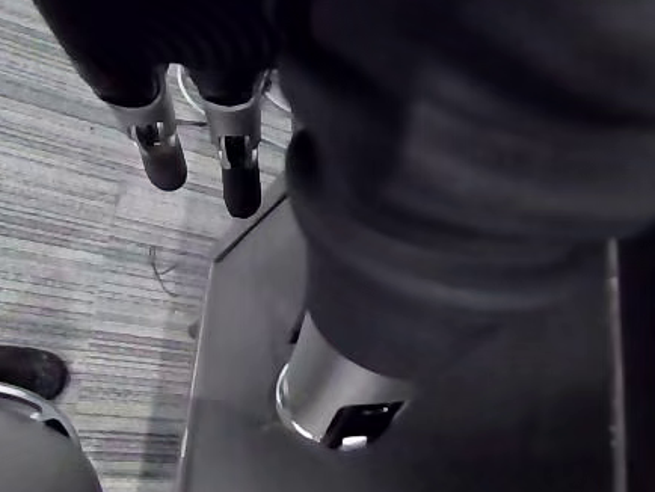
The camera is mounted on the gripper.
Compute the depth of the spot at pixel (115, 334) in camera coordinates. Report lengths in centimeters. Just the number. 53.0
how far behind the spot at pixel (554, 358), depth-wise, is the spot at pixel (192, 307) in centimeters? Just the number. 50.8
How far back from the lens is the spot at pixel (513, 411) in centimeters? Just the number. 7.7
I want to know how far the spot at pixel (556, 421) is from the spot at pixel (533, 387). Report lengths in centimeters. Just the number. 0.6
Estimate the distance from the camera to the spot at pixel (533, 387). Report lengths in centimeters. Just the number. 7.4
